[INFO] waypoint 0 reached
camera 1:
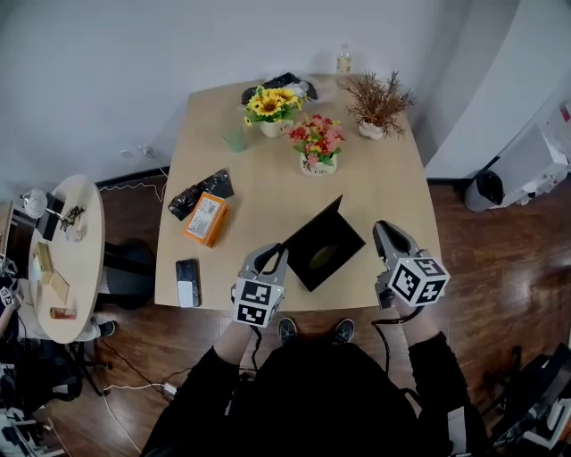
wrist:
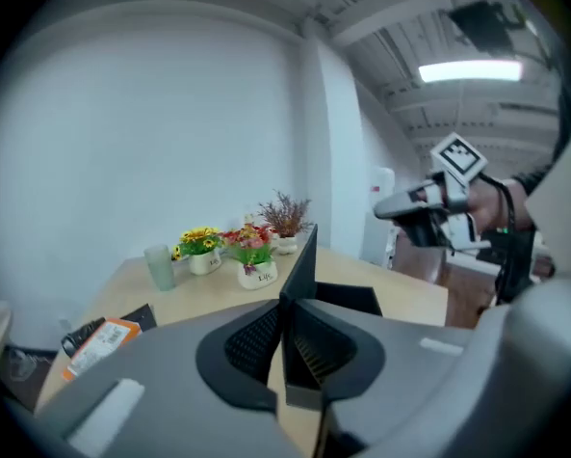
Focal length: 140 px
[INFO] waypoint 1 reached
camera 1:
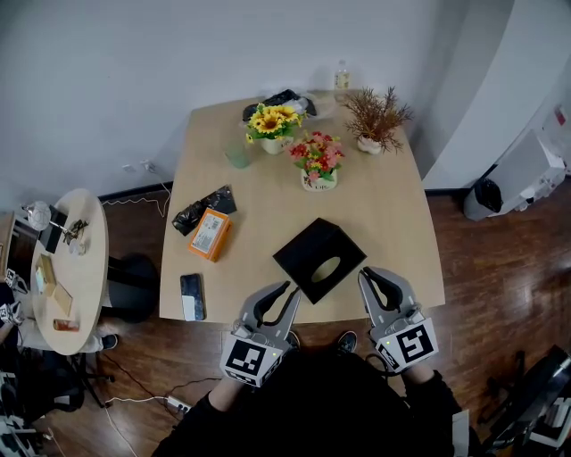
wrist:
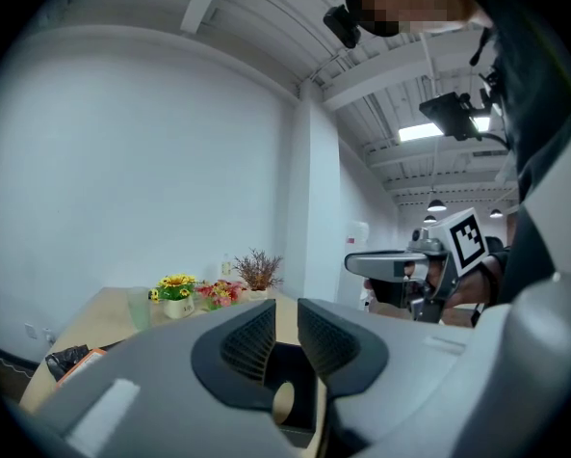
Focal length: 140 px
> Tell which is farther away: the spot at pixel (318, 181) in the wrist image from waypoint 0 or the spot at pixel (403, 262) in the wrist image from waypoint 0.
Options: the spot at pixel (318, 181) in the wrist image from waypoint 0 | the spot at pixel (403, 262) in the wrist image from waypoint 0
the spot at pixel (403, 262) in the wrist image from waypoint 0
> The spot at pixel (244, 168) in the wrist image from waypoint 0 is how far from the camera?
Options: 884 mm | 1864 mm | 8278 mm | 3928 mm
884 mm
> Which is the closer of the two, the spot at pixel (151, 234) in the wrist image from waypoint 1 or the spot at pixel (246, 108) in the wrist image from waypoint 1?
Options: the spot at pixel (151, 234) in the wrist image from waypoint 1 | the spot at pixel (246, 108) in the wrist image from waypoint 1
the spot at pixel (151, 234) in the wrist image from waypoint 1
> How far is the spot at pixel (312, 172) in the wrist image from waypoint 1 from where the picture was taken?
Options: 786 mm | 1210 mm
1210 mm
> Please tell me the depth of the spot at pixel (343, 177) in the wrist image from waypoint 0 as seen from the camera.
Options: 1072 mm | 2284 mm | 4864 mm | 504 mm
1072 mm
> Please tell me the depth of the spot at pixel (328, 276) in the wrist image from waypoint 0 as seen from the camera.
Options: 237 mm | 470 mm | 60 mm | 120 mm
470 mm
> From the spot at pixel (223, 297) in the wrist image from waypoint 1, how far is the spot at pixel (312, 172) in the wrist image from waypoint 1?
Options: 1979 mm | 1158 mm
1158 mm
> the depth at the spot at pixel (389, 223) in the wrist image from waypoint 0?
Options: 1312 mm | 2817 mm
1312 mm
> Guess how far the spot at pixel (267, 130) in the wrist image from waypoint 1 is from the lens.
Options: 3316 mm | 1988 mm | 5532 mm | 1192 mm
1192 mm
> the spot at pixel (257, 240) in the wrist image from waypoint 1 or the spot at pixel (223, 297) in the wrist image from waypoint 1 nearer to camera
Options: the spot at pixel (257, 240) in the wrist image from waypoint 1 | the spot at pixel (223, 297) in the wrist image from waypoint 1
the spot at pixel (223, 297) in the wrist image from waypoint 1
